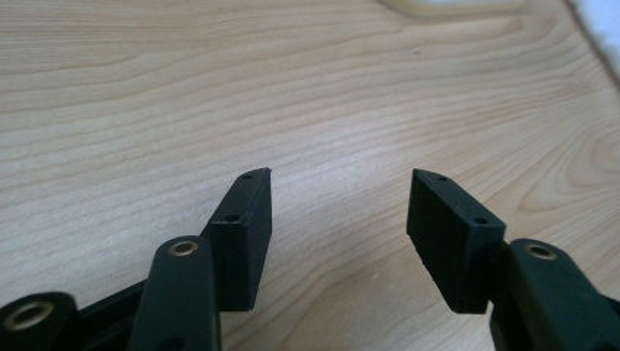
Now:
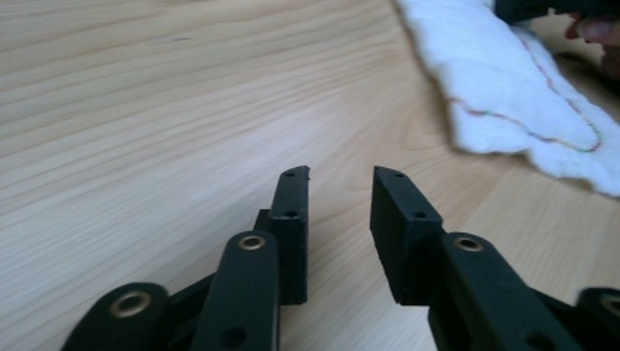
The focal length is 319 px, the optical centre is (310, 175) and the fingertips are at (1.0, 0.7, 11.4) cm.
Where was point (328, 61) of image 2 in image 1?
[523, 85]
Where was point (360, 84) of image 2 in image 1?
[551, 107]
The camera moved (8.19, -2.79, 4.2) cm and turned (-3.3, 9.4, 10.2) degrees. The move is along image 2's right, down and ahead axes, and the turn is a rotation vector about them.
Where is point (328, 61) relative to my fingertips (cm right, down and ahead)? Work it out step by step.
In image 1: (523, 85)
Lens distortion: small
With the camera's turn undone = (523, 85) rotated by (3.3, -9.4, -10.2) degrees = (439, 44)
Parallax in x = 439 - 328 = 111 px
Pixels from centre = 439 - 310 = 129 px
Depth = (focal length * move right - pixels from centre * move ahead) / parallax = (319 * 8.19 - 129 * 4.2) / 111 = (2612.61 - 541.8) / 111 = 2070.81 / 111 = 18.7 cm
Right of the camera = (x - centre x) * depth / focal length = (328 - 310) * 18.7 / 319 = 1.1 cm
Down from the camera = (y - centre y) * depth / focal length = (61 - 175) * 18.7 / 319 = -6.7 cm
From the fingertips = (right, down, depth) - fingertips = (1.1, -6.7, 18.7) - (1.0, 0.7, 11.4) = (0.1, -7.4, 7.3) cm
Is that point where the fingertips would close? no
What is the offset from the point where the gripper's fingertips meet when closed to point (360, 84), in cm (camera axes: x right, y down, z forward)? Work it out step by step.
In image 1: (551, 107)
Lens distortion: small
With the camera's turn undone = (551, 107) rotated by (3.3, -9.4, -10.2) degrees = (465, 61)
Parallax in x = 465 - 360 = 105 px
Pixels from centre = 465 - 310 = 155 px
Depth = (focal length * move right - pixels from centre * move ahead) / parallax = (319 * 8.19 - 155 * 4.2) / 105 = (2612.61 - 651) / 105 = 1961.61 / 105 = 18.7 cm
Right of the camera = (x - centre x) * depth / focal length = (360 - 310) * 18.7 / 319 = 2.9 cm
Down from the camera = (y - centre y) * depth / focal length = (84 - 175) * 18.7 / 319 = -5.3 cm
From the fingertips = (right, down, depth) - fingertips = (2.9, -5.3, 18.7) - (1.0, 0.7, 11.4) = (1.9, -6.0, 7.3) cm
Is that point where the fingertips would close? no
